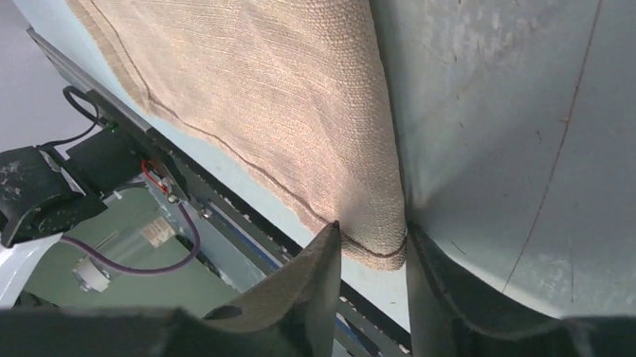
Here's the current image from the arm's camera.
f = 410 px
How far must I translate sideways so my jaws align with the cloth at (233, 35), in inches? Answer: Just about 1.9 inches to the left.
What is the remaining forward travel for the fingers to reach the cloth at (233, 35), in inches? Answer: I'd say 2.0 inches.
